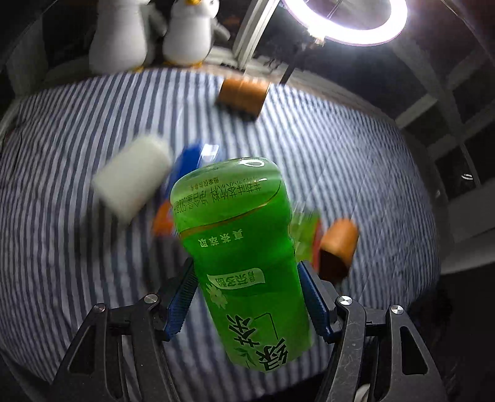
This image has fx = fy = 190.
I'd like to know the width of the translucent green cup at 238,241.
Probably around 5.7 cm.
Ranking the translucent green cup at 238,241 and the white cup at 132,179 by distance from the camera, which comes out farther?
I'd go with the white cup.
